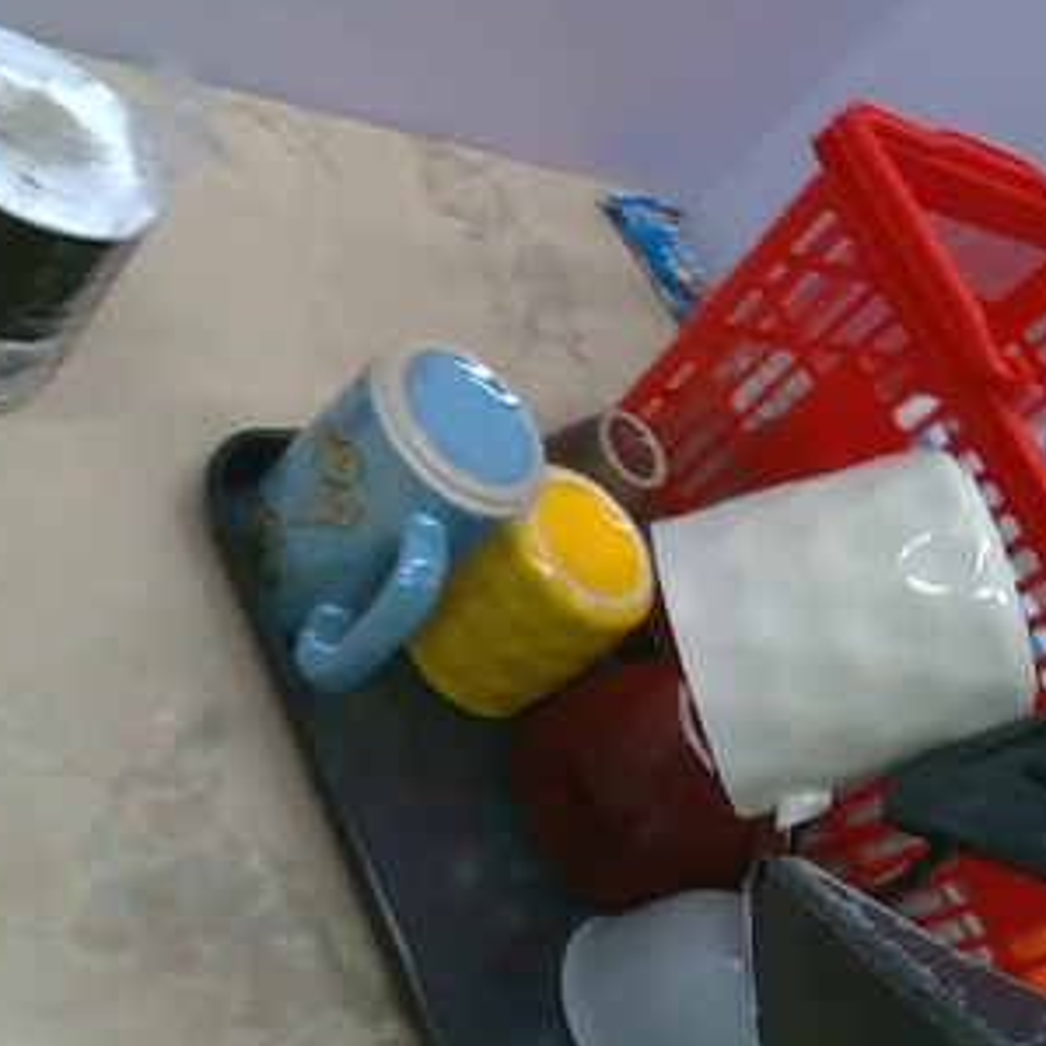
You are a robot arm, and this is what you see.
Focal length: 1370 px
Relative to the black tray @ <411, 774>, the mug @ <425, 453> is, in the camera's directions, 0.6 cm right, 12.5 cm up and 7.8 cm back.
the way the handle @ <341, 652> has to move sideways to be horizontally centred in the shot: right.
Vertical direction in the photo, the handle to the mug: up.
